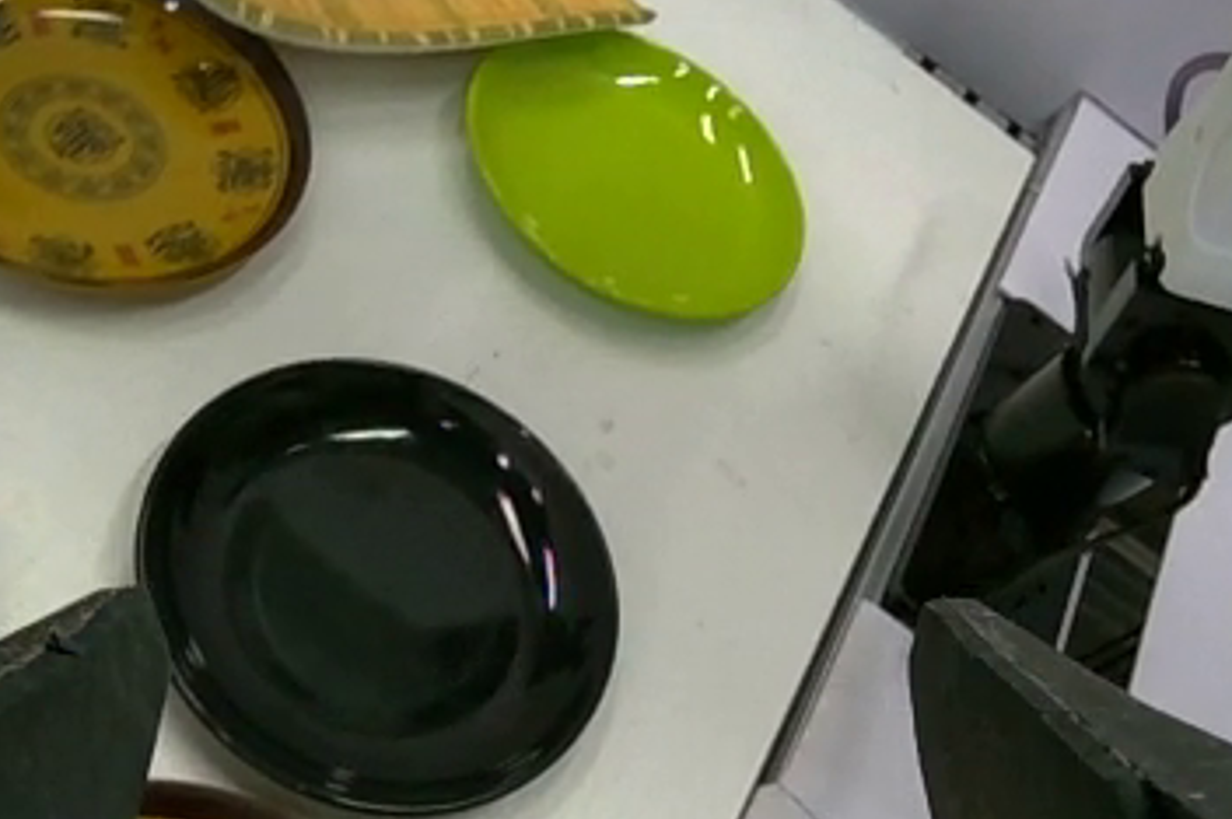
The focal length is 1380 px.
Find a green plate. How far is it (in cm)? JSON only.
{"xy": [617, 152], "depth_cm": 57.2}
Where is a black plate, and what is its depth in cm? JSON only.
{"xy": [376, 572], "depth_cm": 42.7}
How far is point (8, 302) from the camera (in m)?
0.426
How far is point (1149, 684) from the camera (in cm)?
56.1
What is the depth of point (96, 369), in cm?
42.7
